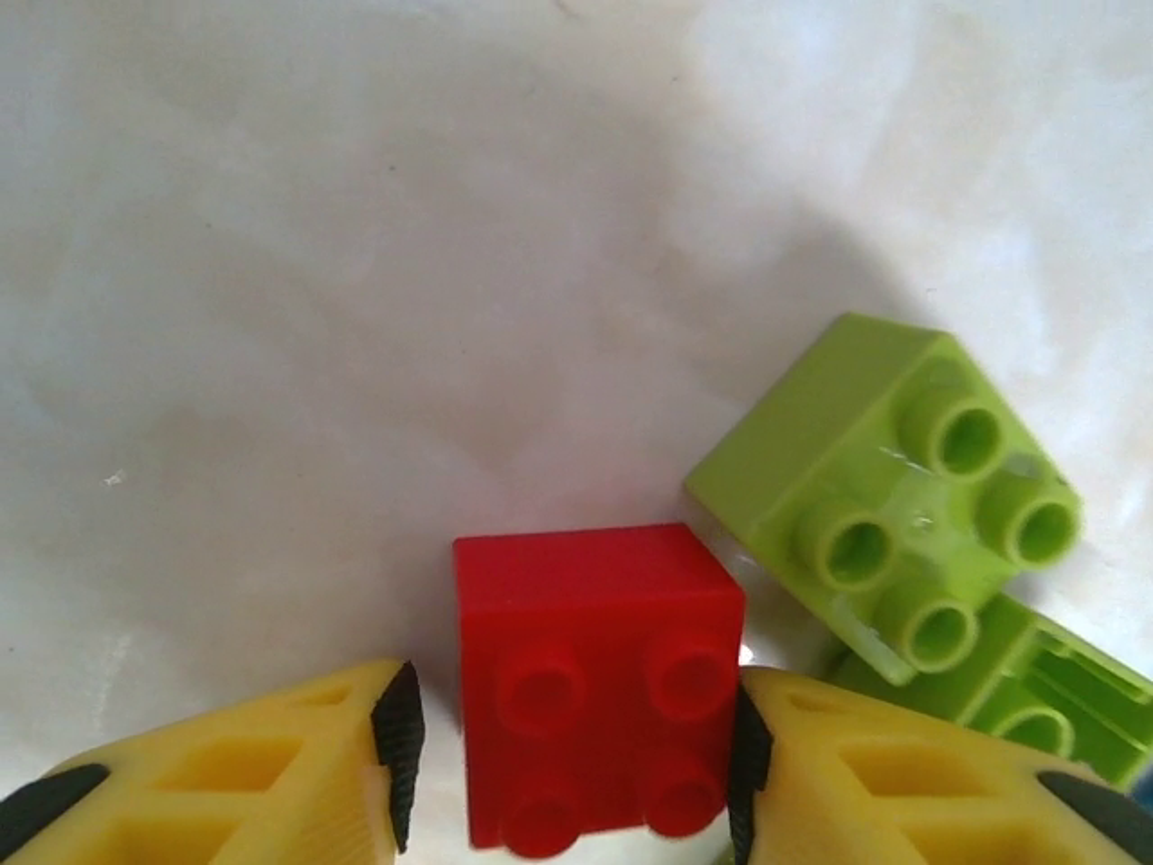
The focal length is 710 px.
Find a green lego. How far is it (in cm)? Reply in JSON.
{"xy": [883, 482], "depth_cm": 7.8}
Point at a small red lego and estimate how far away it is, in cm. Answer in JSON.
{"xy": [602, 635], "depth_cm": 7.6}
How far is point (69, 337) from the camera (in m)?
0.075
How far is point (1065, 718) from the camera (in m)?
0.089
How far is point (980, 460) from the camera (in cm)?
7.5
